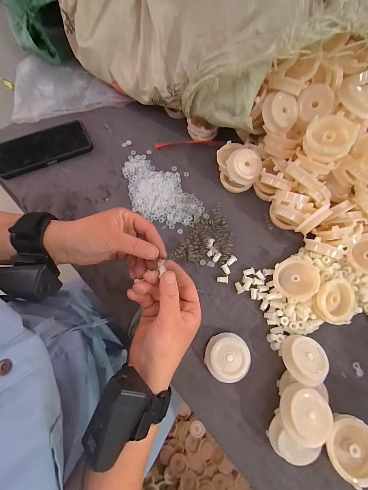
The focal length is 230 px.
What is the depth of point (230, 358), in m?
0.29
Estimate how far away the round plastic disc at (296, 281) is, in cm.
33.0
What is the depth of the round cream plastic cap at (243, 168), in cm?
37.4
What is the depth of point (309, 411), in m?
0.25
